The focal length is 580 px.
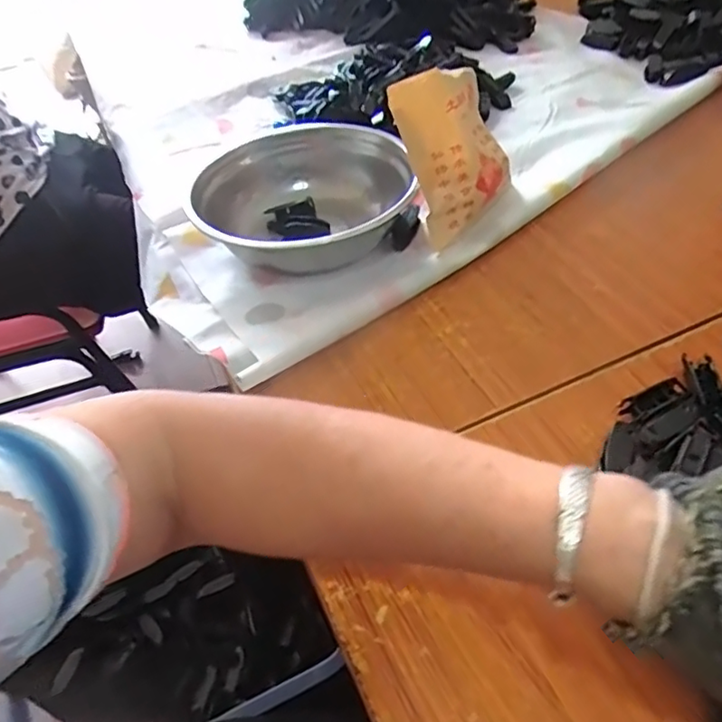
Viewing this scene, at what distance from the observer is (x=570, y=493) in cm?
23.4

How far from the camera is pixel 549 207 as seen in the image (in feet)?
1.805

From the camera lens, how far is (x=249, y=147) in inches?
22.56

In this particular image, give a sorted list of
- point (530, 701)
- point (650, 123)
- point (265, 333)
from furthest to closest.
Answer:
point (650, 123) → point (265, 333) → point (530, 701)

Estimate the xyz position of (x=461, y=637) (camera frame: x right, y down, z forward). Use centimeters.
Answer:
(5.4, 14.8, 31.2)

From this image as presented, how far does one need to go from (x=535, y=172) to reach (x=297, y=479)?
18.22 inches

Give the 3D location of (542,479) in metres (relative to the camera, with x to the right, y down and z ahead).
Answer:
(0.076, 0.050, 0.245)

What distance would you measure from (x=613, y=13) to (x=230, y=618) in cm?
95.0

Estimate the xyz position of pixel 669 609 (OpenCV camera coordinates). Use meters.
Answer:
(0.109, 0.088, 0.207)

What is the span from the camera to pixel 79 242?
0.800 m

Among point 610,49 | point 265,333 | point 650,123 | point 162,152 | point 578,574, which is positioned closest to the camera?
point 578,574

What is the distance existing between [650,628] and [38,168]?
33.79 inches

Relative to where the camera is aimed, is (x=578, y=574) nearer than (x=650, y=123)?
Yes

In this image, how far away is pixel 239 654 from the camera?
26.57 inches

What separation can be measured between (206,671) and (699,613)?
618 mm

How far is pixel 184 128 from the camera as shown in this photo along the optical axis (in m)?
0.696

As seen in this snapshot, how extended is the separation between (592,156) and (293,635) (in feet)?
2.019

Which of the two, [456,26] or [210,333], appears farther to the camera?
[456,26]

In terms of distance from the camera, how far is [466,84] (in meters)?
0.522

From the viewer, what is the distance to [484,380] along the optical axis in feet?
1.411

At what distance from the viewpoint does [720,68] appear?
0.694 metres

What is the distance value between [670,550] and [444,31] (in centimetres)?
80.0

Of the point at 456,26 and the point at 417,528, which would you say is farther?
the point at 456,26
